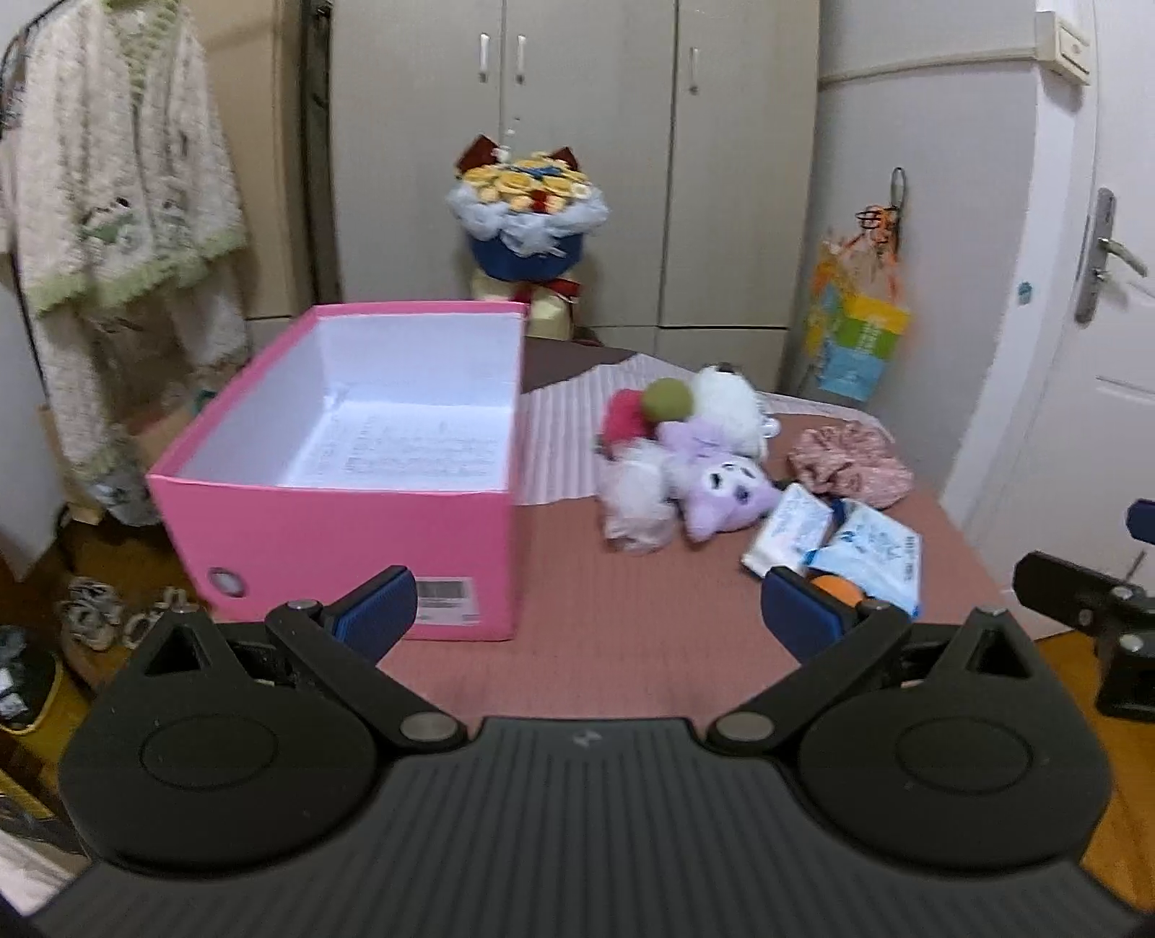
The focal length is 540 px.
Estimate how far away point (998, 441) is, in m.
0.672
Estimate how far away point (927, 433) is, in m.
0.764
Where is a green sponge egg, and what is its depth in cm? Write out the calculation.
Location: (668, 398)
Endpoints: (663, 378), (669, 421)
Size in the image = √((669 - 663)² + (421 - 378)²) = 43 px
Real size ≈ 3.6 cm
Depth = focal length × real size / size in the image = 540 × 3.6 / 43 = 45.2 cm
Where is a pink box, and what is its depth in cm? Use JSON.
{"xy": [362, 447], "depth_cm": 45.3}
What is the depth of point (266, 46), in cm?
79.4
